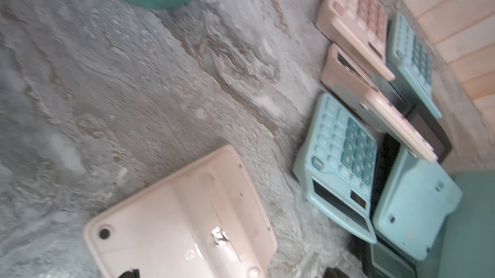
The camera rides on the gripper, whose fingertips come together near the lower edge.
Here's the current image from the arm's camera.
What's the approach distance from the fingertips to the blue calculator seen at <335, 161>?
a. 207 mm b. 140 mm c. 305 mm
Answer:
b.
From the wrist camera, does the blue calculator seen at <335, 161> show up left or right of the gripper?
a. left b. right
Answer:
b.
